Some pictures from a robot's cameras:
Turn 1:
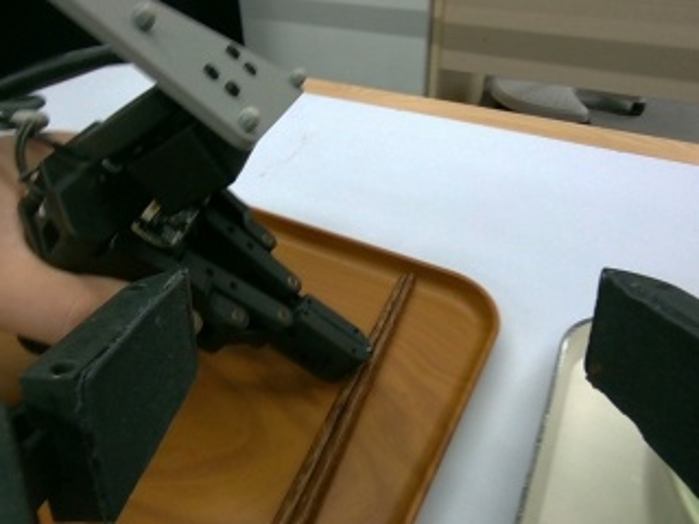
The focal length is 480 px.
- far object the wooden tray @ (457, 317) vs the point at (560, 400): The wooden tray @ (457, 317).
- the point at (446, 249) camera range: 11 inches.
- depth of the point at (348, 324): 8 inches.
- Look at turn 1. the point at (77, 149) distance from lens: 6 inches.
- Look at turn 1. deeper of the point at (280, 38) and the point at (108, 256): The point at (280, 38).
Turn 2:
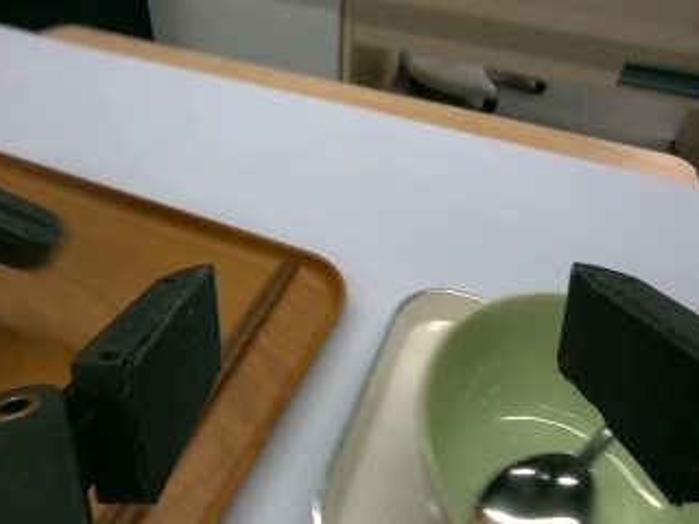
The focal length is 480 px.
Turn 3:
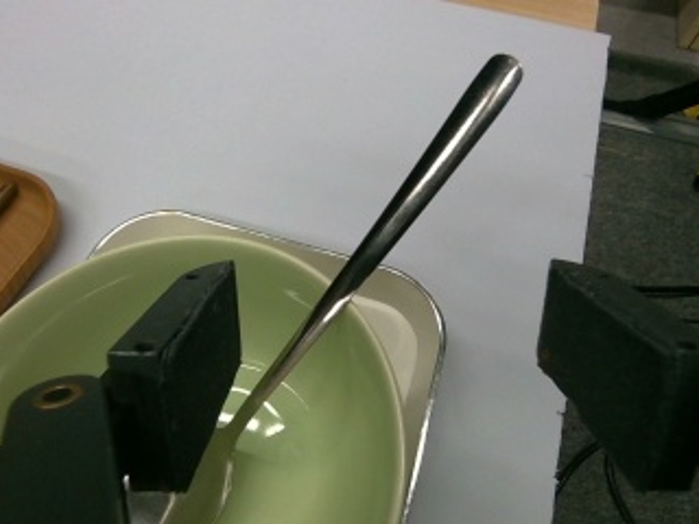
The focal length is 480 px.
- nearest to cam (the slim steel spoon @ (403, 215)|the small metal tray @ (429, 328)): The slim steel spoon.
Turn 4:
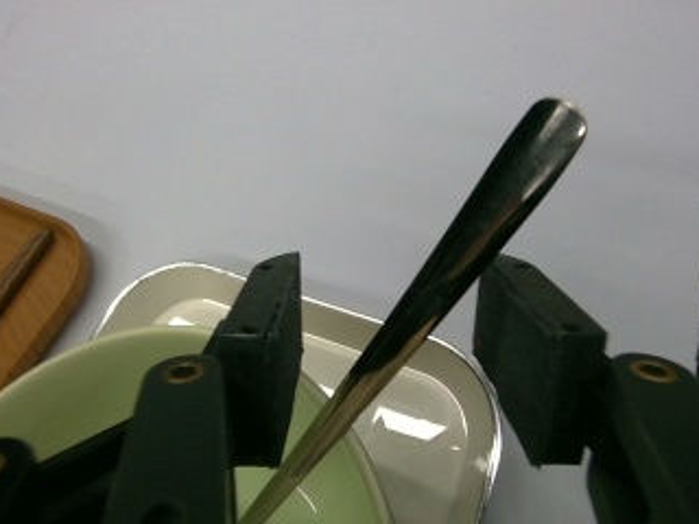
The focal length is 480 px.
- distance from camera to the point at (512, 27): 10 inches.
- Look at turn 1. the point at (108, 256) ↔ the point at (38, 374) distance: 4 inches.
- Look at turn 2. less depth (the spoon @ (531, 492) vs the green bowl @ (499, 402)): The spoon.
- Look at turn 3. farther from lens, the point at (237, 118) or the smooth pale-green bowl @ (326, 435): The point at (237, 118).
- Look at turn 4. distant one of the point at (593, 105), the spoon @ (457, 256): The point at (593, 105).
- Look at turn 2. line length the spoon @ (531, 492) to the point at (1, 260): 9 inches.
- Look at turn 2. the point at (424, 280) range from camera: 11 inches.
